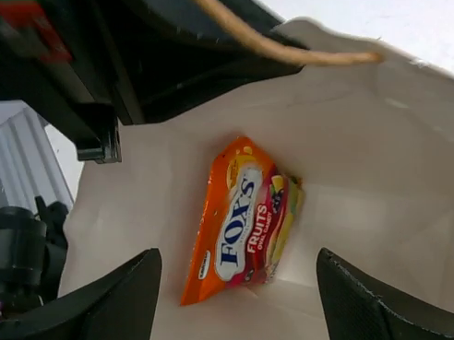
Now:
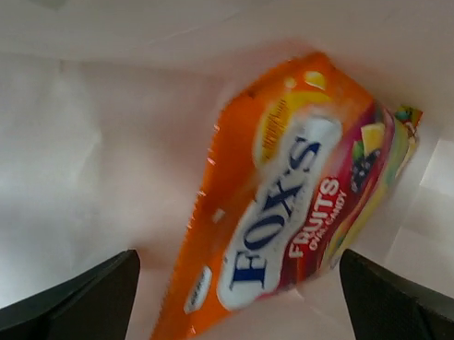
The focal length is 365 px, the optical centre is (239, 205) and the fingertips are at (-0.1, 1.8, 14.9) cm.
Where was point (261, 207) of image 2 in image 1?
[231, 215]
